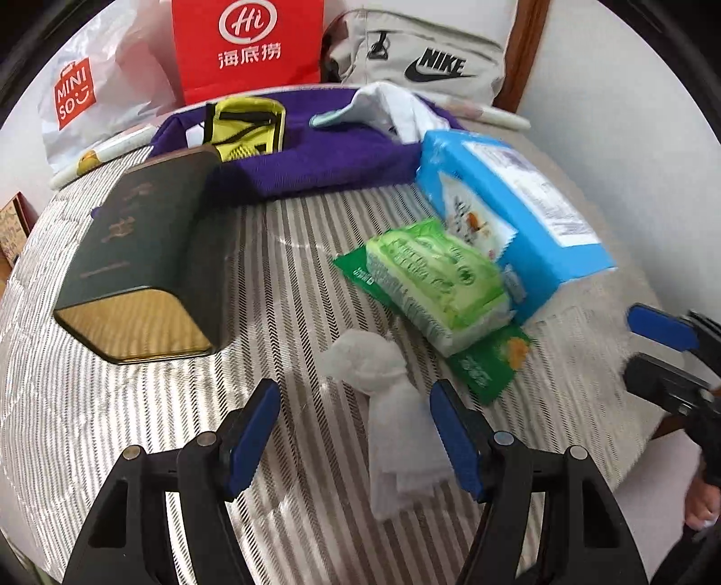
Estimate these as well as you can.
Which one's nearer, the surface at (463, 231) or the dark tin at (144, 251)?
The dark tin at (144, 251).
In this photo, does the surface at (479, 137) lie less than 30 cm from the point the shot was taken from? Yes or no?
Yes.
The surface at (205, 333) is less than 6 cm from camera, true? Yes or no?
No.
Camera-to-surface at (518, 228) range? (in cm)
About 12.7 cm.
Checking: how far is the surface at (282, 327) from my camera right now? (in cm)
About 14.4 cm.
If you stretched a string from the dark tin at (144, 251) straight to the surface at (391, 262), how long would it be? (in cm)
About 11.6 cm.
